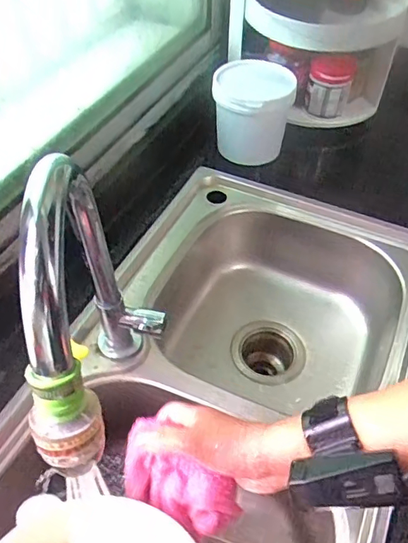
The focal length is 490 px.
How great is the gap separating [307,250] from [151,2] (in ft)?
1.910

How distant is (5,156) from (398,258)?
0.721 meters

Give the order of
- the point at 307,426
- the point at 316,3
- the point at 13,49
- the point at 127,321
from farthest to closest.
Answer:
the point at 13,49, the point at 316,3, the point at 127,321, the point at 307,426

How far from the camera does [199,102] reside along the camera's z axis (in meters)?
0.797

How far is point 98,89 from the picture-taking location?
0.960 meters

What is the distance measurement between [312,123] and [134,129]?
315 millimetres

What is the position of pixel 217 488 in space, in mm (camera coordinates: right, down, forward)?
(11, 182, 407)

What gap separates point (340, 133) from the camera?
0.851 meters

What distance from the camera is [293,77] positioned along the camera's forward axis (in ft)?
2.519

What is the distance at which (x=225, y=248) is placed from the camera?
826 mm

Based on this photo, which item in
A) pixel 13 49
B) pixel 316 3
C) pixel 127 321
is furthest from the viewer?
pixel 13 49

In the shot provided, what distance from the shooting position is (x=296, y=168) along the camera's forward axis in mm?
907

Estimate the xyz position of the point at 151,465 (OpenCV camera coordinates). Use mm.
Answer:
(-46, 173, 436)

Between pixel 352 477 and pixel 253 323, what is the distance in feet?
1.563

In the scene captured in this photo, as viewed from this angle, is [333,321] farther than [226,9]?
No

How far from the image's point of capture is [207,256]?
0.815 meters

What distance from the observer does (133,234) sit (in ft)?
2.334

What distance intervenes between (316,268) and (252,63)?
13.92 inches

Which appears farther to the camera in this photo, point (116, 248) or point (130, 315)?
point (116, 248)

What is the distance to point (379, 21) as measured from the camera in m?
0.771

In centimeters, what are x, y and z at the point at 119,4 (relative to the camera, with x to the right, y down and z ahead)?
(-16.8, -53.4, 100.9)

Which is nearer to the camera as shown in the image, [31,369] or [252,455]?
[31,369]

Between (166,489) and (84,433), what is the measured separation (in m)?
0.182
